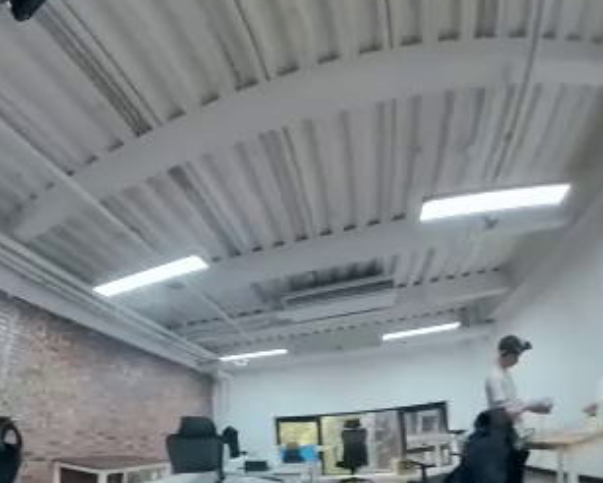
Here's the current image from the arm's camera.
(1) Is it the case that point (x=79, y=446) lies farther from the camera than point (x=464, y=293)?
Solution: no
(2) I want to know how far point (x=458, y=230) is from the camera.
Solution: 288 cm
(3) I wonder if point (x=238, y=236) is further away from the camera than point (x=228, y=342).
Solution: no
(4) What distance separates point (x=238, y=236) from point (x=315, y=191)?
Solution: 87 cm
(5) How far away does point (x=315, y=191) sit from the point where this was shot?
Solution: 260 cm
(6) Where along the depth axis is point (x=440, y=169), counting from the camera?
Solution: 256 cm
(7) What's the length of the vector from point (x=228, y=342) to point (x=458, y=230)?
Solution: 384 cm
